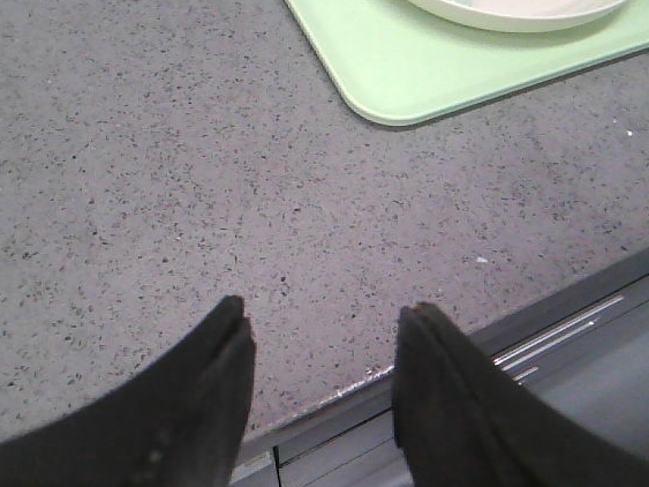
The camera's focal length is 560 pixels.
Depth estimate for pixel (57, 185), please. Measure in millimeters. Use a full sentence. Measured from the camera, pixel (57, 185) is 306 mm away.
Distance from camera: which is greater, pixel (15, 111) or pixel (31, 287)? Use a full sentence. As for pixel (15, 111) and pixel (31, 287), the farther away is pixel (15, 111).
When you look at this picture and think about how far things are from the camera, which would you say is nearer, pixel (423, 189) or pixel (242, 395)? Use a full sentence. Checking pixel (423, 189) against pixel (242, 395), the one with less depth is pixel (242, 395).
How far from the camera would you say pixel (126, 141) is (millimeters)? Use a full sentence. Pixel (126, 141) lies at roughly 323 mm from the camera.
How far away from the viewer does pixel (323, 177) sit (millimeters)? Use a full sentence. From where the picture was taken, pixel (323, 177) is about 315 mm away.
